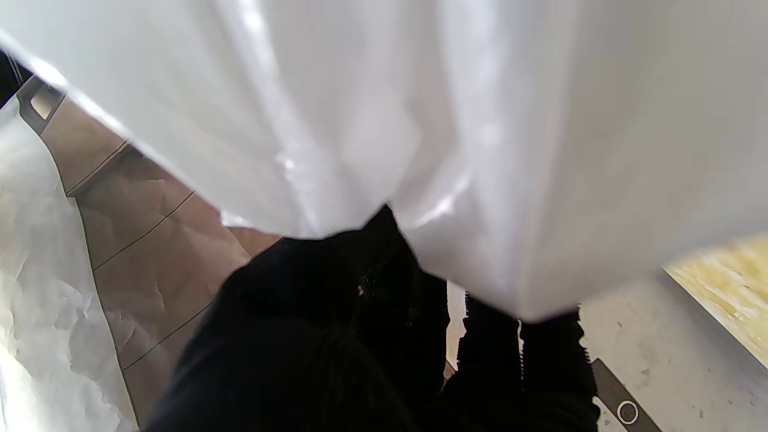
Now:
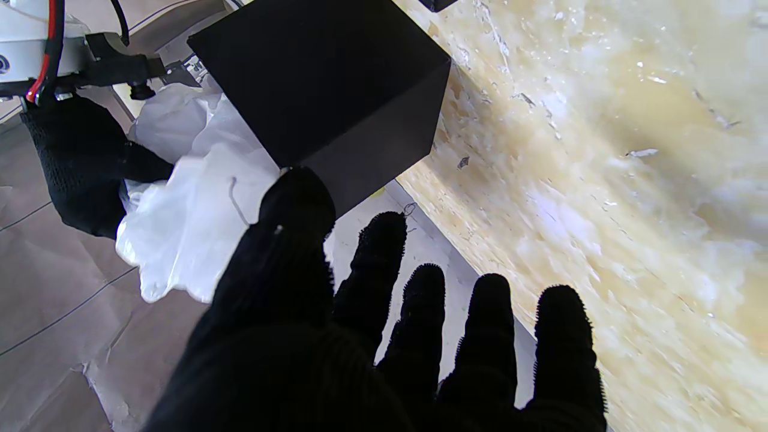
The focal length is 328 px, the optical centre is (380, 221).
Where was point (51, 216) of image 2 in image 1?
[198, 203]
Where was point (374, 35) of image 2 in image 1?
out of view
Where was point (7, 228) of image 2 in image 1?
[168, 216]
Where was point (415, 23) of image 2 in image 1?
out of view
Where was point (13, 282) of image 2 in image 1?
[181, 261]
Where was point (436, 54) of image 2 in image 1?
out of view
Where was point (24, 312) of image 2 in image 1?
[194, 287]
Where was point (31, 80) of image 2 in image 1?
moved
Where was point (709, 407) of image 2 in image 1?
out of view
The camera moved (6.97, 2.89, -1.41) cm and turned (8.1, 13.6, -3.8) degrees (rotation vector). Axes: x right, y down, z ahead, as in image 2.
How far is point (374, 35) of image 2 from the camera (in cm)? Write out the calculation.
Same point in image 1: out of view, so can't triangulate
Estimated depth ≈ 24.9 cm
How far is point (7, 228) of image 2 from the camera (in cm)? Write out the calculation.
Same point in image 1: (168, 216)
Lens distortion: too large to triangulate
Estimated depth ≈ 55.9 cm
